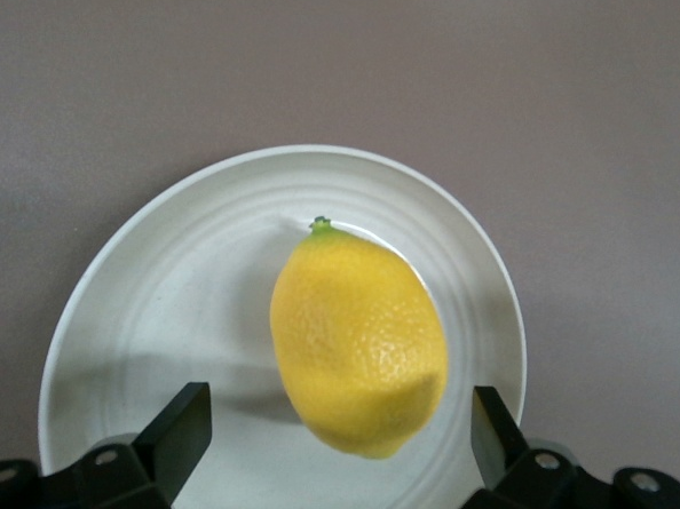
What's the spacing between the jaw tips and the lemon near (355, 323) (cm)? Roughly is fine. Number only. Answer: 4
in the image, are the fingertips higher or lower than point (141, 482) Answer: higher
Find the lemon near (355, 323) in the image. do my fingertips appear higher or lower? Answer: lower
